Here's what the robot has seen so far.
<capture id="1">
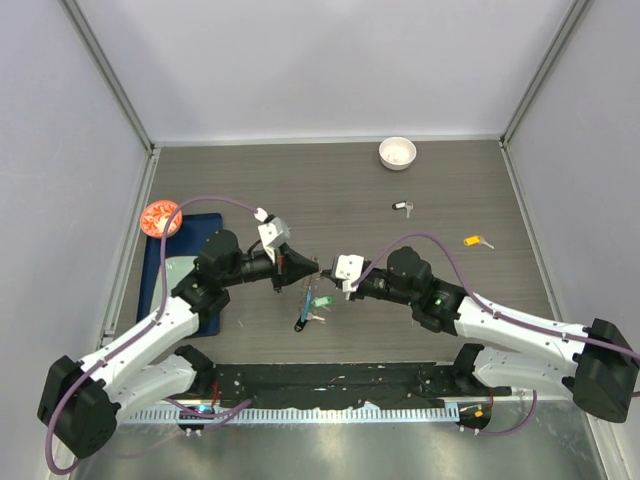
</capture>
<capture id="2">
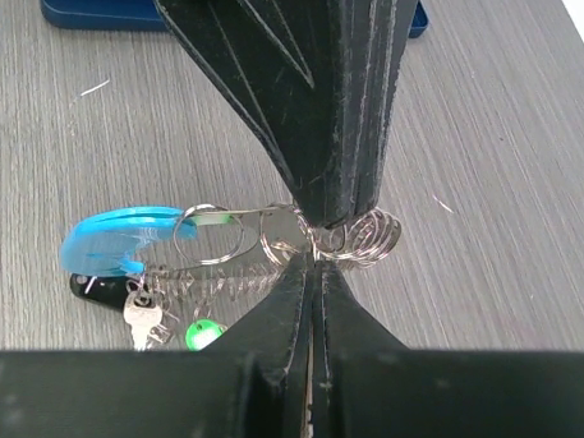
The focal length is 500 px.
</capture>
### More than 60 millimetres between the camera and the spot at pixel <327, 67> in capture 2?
Yes.

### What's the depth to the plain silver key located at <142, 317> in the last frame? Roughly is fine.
About 307 millimetres.

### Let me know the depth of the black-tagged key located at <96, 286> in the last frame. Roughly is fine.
About 301 millimetres.

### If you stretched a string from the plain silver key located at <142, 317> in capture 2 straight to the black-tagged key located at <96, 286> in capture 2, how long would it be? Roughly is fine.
About 32 millimetres.

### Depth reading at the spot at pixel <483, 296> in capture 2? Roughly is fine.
About 406 millimetres.

